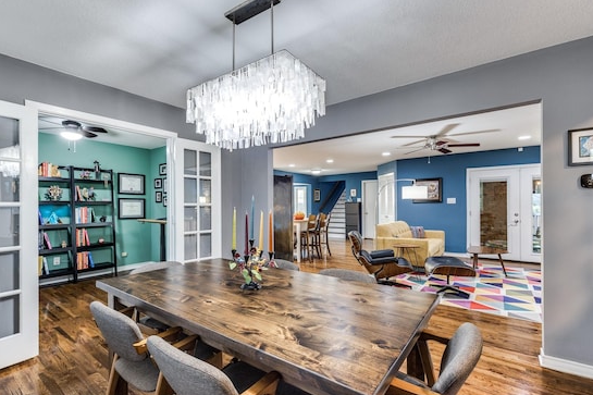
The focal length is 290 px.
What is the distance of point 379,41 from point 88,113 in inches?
105

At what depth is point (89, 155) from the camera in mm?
4803

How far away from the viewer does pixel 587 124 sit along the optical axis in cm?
220

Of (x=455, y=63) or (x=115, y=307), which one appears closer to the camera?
(x=115, y=307)

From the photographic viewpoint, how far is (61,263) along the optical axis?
14.6ft

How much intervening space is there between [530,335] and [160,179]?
19.2ft

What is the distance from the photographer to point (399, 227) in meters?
6.16

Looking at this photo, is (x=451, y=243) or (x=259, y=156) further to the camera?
(x=451, y=243)

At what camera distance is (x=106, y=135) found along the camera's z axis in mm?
4537

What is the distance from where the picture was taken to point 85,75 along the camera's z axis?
2.57m

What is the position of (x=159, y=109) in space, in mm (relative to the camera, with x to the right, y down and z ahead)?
(-1592, -1014, 3257)

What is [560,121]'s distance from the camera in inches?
90.2

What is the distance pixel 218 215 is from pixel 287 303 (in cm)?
253

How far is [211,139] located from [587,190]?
288cm

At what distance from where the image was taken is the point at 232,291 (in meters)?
1.71

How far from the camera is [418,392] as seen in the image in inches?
37.6

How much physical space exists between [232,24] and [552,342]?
3328mm

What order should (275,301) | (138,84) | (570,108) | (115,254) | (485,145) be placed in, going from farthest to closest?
(485,145) → (115,254) → (138,84) → (570,108) → (275,301)

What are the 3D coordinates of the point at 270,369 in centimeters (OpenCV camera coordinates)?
(-10, 63, 103)

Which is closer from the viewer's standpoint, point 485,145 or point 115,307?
point 115,307

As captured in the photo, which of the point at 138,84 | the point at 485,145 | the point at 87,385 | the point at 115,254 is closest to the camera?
the point at 87,385

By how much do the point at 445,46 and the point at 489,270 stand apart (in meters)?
4.74

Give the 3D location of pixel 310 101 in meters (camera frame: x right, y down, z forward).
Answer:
(0.09, -0.65, 1.98)
